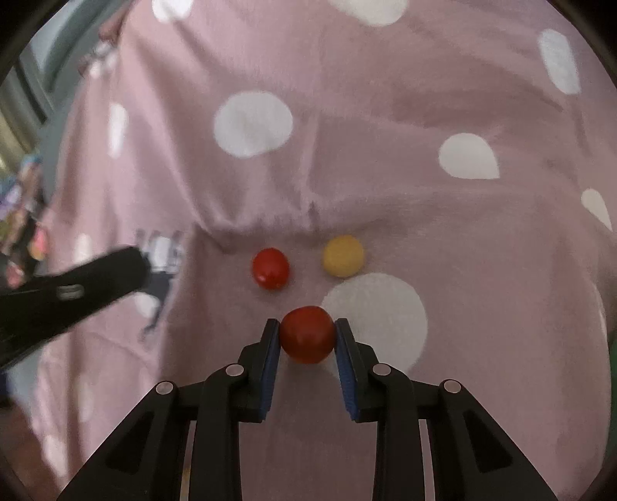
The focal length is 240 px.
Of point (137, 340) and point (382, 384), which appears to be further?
point (137, 340)

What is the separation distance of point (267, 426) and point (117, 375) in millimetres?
158

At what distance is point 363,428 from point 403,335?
5.8 cm

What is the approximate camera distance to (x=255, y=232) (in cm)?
16.5

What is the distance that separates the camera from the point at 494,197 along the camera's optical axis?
5.01 inches

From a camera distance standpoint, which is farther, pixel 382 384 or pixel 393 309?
pixel 393 309

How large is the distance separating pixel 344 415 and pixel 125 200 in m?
0.265

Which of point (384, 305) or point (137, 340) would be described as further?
point (137, 340)

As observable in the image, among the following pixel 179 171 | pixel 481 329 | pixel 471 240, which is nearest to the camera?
pixel 481 329

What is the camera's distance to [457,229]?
139mm

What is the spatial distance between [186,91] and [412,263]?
238 mm

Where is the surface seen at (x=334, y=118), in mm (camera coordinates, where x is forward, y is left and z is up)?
(176, -23, 125)

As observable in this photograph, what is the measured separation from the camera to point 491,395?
3.47 inches

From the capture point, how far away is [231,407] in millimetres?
62

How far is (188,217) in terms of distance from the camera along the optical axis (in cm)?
16.7

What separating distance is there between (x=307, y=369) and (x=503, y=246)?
15.3 cm

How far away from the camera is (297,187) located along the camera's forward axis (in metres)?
0.157

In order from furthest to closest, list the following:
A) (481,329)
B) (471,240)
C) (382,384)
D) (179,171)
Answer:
(179,171), (471,240), (481,329), (382,384)

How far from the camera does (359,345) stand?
0.096 m

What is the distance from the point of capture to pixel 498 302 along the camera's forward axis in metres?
0.113

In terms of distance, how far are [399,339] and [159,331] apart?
0.153 meters

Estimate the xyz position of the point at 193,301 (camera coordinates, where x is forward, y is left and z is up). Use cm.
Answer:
(14.8, 7.8, -2.6)

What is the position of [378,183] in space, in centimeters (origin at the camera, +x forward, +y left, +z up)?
(15.3, -4.9, 5.6)
